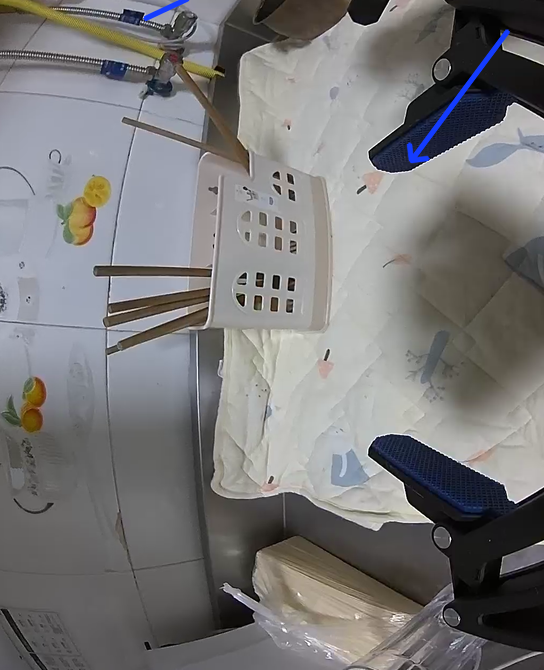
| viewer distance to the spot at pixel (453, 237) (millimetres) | 231 |
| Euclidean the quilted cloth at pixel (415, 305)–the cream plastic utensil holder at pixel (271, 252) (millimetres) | 147 |
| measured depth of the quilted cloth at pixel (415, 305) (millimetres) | 266 |
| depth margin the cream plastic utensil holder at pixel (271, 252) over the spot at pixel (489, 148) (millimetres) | 126 |
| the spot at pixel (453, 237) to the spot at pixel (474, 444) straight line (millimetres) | 169 |
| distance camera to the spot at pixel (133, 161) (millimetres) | 376 |
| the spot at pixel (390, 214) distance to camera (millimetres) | 287 |
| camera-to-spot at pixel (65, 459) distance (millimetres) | 310 |
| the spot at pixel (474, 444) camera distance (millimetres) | 210 |
